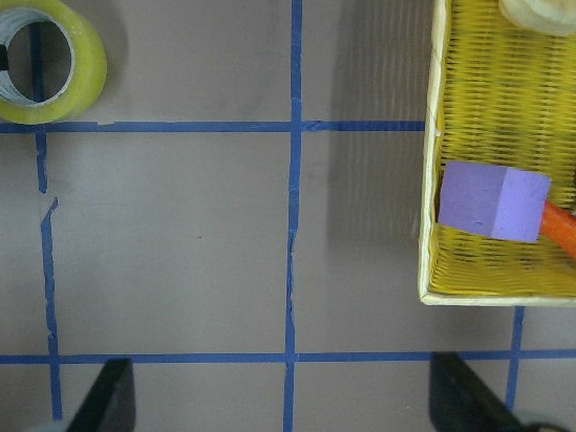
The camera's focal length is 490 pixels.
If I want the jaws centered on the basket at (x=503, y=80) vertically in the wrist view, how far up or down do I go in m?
You need 0.130 meters up.
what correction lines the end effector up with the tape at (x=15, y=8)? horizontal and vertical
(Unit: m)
About 0.201 meters to the left and 0.182 meters up.
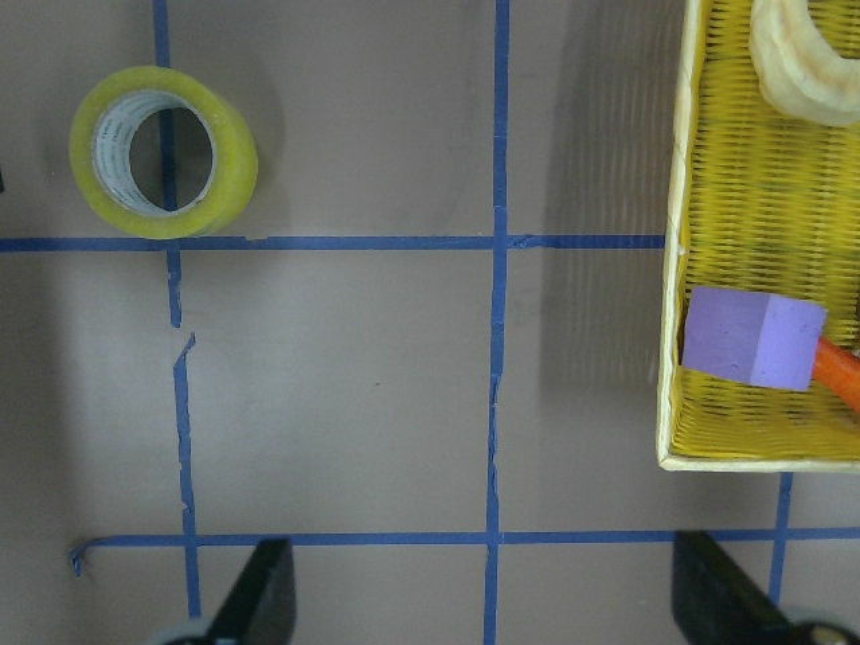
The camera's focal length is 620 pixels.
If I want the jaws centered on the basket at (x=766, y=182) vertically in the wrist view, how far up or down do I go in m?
You need 0.130 meters up.
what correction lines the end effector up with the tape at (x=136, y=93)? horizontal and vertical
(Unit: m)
About 0.205 meters to the left and 0.181 meters up.
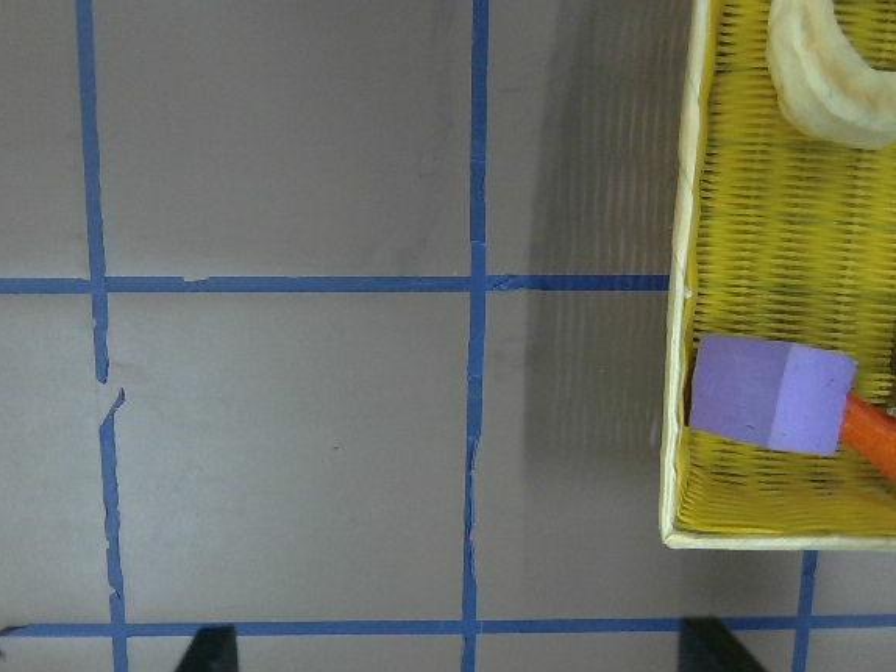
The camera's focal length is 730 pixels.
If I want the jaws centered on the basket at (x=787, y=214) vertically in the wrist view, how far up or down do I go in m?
You need 0.129 meters up.
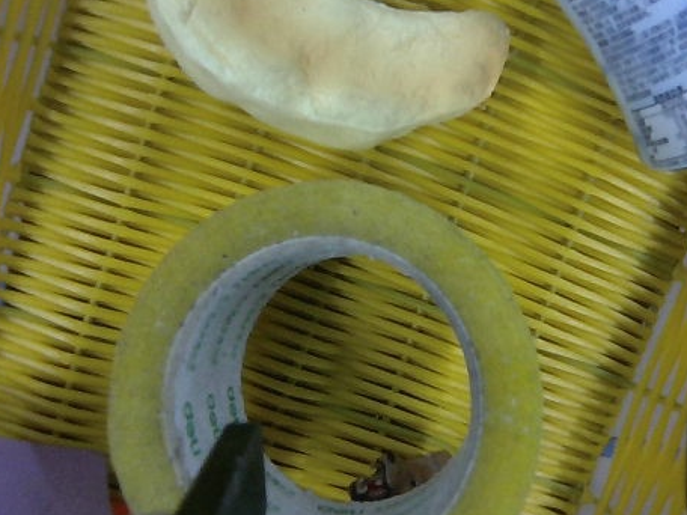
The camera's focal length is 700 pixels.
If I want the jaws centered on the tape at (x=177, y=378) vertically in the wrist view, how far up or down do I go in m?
You need 0.006 meters up.
